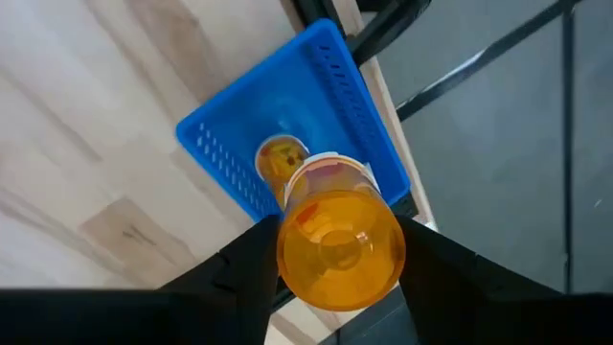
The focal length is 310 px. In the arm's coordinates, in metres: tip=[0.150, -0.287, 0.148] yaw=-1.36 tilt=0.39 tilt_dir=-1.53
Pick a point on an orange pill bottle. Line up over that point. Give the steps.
Orange pill bottle: pixel (340, 248)
Going straight down, the gripper lands at: (336, 227)
Offset right in the image ≈ -0.007 m
Offset up in the image ≈ 0.005 m, after correcting for the viewing angle (in raw pixels, the point is below the landing spot)
Image right, in the arm's axes = (cos(yaw), sin(yaw)) = (cos(-1.36), sin(-1.36)) = (0.209, -0.978)
Image up, in the arm's axes = (-sin(yaw), cos(yaw)) = (0.978, 0.209)
Move = offset right × image right + offset up × image up = -0.007 × (0.209, -0.978) + 0.005 × (0.978, 0.209) = (0.003, 0.008) m
New position = tip + move = (0.150, -0.287) + (0.003, 0.008) = (0.153, -0.279) m
Distance to move = √(0.003² + 0.008²) = 0.009 m
Lined up before the move (within 0.02 m)? 0.009 < 0.02, so yes
